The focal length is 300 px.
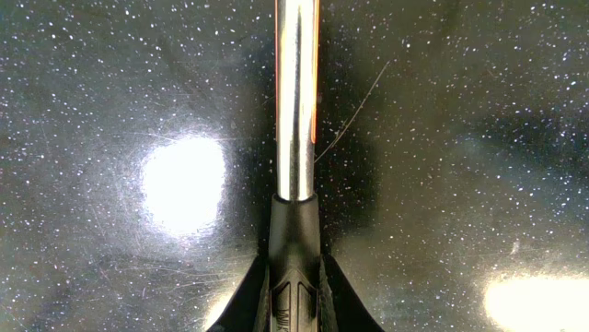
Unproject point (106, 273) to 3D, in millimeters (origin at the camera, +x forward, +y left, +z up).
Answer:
(98, 61, -34)

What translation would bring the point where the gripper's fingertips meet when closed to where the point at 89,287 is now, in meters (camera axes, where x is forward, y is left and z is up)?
(0.001, 0.068, -0.009)

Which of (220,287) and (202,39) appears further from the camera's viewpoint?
(220,287)

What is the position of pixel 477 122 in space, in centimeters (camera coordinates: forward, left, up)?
(8.3, -5.1, 1.3)

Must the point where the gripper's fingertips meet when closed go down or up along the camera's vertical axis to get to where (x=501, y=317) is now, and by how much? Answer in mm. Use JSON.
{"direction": "down", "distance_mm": 19}

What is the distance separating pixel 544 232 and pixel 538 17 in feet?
0.20

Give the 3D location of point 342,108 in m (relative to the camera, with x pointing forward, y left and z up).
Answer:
(0.082, -0.014, 0.017)

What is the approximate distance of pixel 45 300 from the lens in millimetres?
102

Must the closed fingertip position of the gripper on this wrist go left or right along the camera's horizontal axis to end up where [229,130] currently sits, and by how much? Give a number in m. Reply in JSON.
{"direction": "left", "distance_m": 0.018}

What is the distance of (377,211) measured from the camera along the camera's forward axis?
0.09 metres

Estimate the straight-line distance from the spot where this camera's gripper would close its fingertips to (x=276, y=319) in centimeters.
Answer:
1.8

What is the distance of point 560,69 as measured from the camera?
7.8cm

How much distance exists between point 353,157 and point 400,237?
0.098 ft

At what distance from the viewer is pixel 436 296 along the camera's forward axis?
0.10 metres

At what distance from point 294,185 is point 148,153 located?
43 mm

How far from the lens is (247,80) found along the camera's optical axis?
0.08 meters

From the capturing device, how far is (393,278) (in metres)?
0.10

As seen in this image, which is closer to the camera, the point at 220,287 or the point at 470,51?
the point at 470,51

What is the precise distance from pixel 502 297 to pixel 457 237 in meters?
0.03

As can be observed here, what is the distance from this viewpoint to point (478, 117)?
0.270 ft

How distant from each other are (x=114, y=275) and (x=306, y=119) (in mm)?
81

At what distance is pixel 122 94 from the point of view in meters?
0.08

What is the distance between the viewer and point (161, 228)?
9.4 cm
